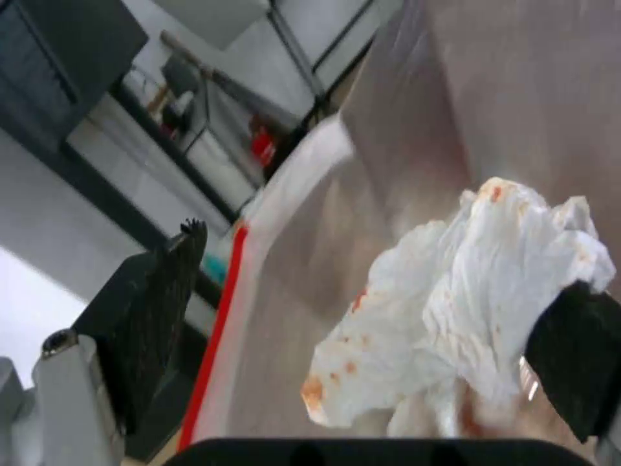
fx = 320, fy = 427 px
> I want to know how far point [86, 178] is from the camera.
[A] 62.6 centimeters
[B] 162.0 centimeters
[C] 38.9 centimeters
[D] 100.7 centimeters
A
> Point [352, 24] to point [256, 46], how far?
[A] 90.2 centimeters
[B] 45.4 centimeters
A
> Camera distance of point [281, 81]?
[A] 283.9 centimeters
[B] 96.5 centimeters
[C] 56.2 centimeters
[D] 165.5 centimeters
A
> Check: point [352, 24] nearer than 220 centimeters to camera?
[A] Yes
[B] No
B
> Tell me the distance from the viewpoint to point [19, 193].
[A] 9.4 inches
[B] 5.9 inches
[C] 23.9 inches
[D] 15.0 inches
C
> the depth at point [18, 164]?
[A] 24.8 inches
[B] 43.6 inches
A
